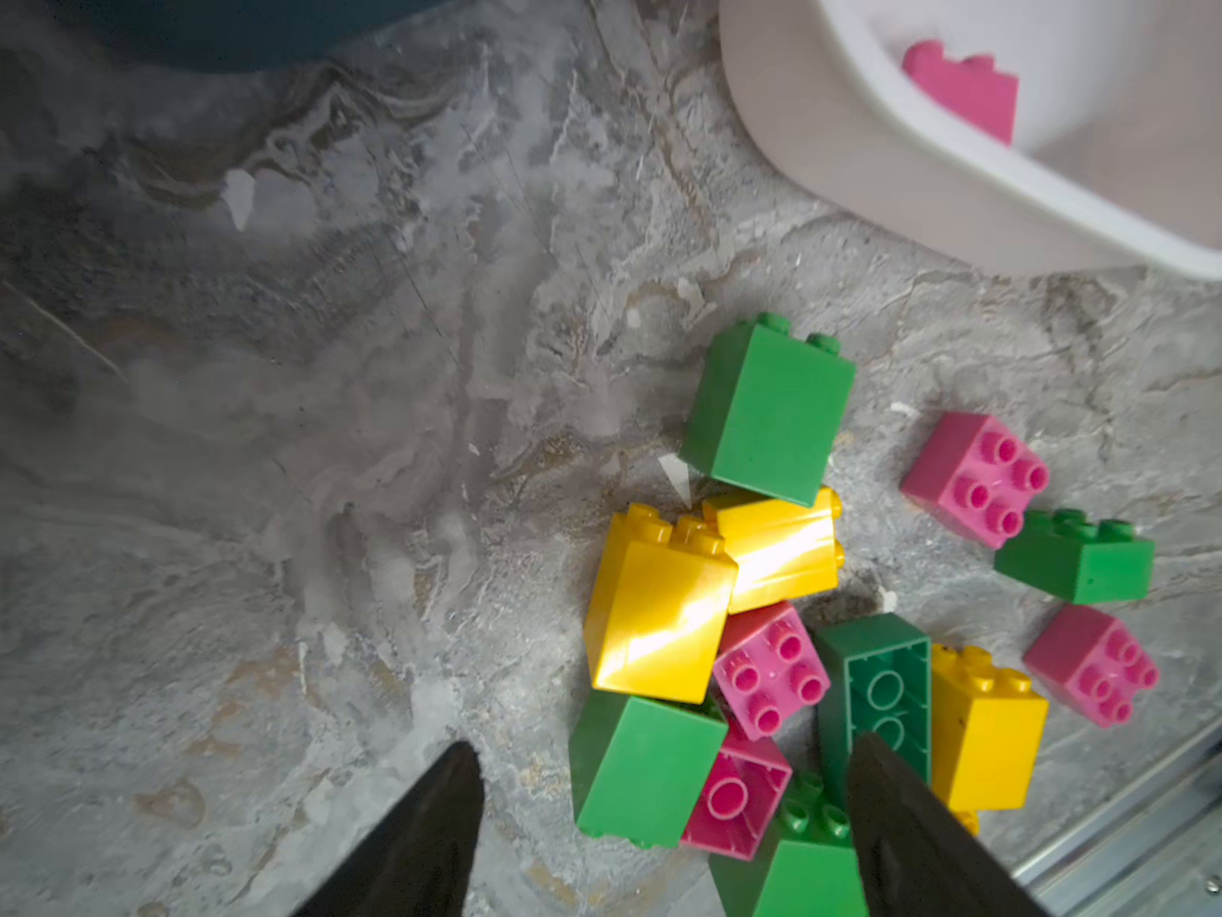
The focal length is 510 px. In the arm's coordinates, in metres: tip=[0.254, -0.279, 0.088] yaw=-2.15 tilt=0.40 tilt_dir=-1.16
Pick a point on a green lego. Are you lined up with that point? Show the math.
Green lego: at (777, 383)
Spot straight below the gripper: (620, 657)
Error right in the picture ~ 0.042 m
Error up in the picture ~ 0.067 m
Picture right, in the arm's axes = (cos(yaw), sin(yaw)) = (cos(-2.15), sin(-2.15)) = (-0.547, -0.837)
Picture up, in the arm's axes = (-sin(yaw), cos(yaw)) = (0.837, -0.547)
Move = error right * picture right + error up * picture up = 0.042 * (-0.547, -0.837) + 0.067 * (0.837, -0.547) = (0.033, -0.072) m
Goal = tip + move = (0.254, -0.279) + (0.033, -0.072) = (0.287, -0.351) m
Distance to move = sqrt(0.033**2 + (-0.072)**2) = 0.079 m
Lined up (within 0.02 m)? 0.079 >= 0.02, so no
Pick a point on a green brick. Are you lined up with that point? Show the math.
Green brick: at (644, 746)
Spot straight below the gripper: (620, 657)
Error right in the picture ~ 0.008 m
Error up in the picture ~ -0.026 m
Picture right, in the arm's axes = (cos(yaw), sin(yaw)) = (cos(-2.15), sin(-2.15)) = (-0.547, -0.837)
Picture up, in the arm's axes = (-sin(yaw), cos(yaw)) = (0.837, -0.547)
Move = error right * picture right + error up * picture up = 0.008 * (-0.547, -0.837) + (-0.026) * (0.837, -0.547) = (-0.026, 0.008) m
Goal = tip + move = (0.254, -0.279) + (-0.026, 0.008) = (0.228, -0.271) m
Distance to move = sqrt((-0.026)**2 + 0.008**2) = 0.027 m
Lined up (within 0.02 m)? 0.027 >= 0.02, so no
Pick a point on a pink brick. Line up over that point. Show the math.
Pink brick: at (772, 679)
Spot straight below the gripper: (620, 657)
Error right in the picture ~ 0.050 m
Error up in the picture ~ -0.018 m
Picture right, in the arm's axes = (cos(yaw), sin(yaw)) = (cos(-2.15), sin(-2.15)) = (-0.547, -0.837)
Picture up, in the arm's axes = (-sin(yaw), cos(yaw)) = (0.837, -0.547)
Move = error right * picture right + error up * picture up = 0.050 * (-0.547, -0.837) + (-0.018) * (0.837, -0.547) = (-0.042, -0.032) m
Goal = tip + move = (0.254, -0.279) + (-0.042, -0.032) = (0.212, -0.311) m
Distance to move = sqrt((-0.042)**2 + (-0.032)**2) = 0.053 m
Lined up to begin with (within 0.02 m)? 0.053 >= 0.02, so no
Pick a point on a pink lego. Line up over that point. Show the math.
Pink lego: at (1087, 660)
Spot straight below the gripper: (620, 657)
Error right in the picture ~ 0.180 m
Error up in the picture ~ -0.028 m
Picture right, in the arm's axes = (cos(yaw), sin(yaw)) = (cos(-2.15), sin(-2.15)) = (-0.547, -0.837)
Picture up, in the arm's axes = (-sin(yaw), cos(yaw)) = (0.837, -0.547)
Move = error right * picture right + error up * picture up = 0.180 * (-0.547, -0.837) + (-0.028) * (0.837, -0.547) = (-0.122, -0.135) m
Goal = tip + move = (0.254, -0.279) + (-0.122, -0.135) = (0.132, -0.414) m
Distance to move = sqrt((-0.122)**2 + (-0.135)**2) = 0.182 m
Lined up to begin with (within 0.02 m)? 0.182 >= 0.02, so no
